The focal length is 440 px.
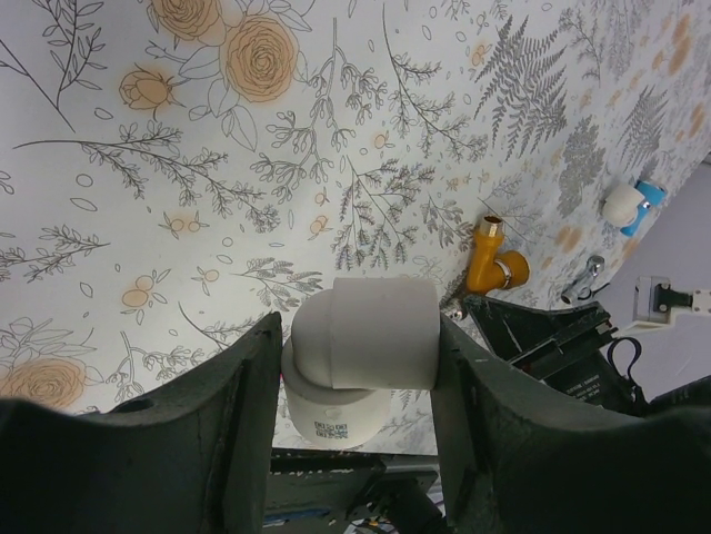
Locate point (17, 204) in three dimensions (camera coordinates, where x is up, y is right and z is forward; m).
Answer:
(0.027, -0.143, 0.178)

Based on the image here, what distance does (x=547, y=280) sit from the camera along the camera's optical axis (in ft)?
1.94

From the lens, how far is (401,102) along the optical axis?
27.9cm

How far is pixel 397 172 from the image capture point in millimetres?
308

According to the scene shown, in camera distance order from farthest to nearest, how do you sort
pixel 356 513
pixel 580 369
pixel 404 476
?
1. pixel 404 476
2. pixel 356 513
3. pixel 580 369

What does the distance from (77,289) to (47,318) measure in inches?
0.77

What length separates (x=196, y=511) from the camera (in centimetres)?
7.0

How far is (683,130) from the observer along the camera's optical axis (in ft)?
2.08

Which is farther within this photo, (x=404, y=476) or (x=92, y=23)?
(x=404, y=476)

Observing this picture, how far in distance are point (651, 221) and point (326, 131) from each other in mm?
739

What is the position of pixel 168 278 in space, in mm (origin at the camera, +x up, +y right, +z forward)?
(-6, -107, 238)

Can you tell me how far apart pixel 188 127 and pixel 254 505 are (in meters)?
0.17

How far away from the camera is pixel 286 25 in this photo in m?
0.21

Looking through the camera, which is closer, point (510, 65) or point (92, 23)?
point (92, 23)

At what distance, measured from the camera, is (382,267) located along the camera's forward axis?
1.153 ft

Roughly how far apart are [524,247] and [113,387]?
1.381 feet

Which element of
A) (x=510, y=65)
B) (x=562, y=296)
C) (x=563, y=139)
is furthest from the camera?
(x=562, y=296)

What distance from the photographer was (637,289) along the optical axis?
37.9 cm

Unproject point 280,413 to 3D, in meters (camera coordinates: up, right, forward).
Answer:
(-0.122, -0.069, 0.365)

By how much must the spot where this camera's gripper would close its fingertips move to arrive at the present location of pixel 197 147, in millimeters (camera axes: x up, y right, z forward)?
(79, -79, 64)

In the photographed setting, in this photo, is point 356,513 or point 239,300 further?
point 356,513

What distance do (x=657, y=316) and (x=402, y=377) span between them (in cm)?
32.9

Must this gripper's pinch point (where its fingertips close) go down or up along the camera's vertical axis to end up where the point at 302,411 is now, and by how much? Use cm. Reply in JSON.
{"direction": "down", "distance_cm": 2.5}

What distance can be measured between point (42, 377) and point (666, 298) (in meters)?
0.44

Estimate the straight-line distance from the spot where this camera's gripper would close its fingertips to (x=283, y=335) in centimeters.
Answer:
18.2

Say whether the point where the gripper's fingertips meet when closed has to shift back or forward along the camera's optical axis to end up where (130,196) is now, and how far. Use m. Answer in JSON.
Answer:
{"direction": "forward", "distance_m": 0.056}

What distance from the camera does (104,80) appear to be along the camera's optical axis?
0.18 metres
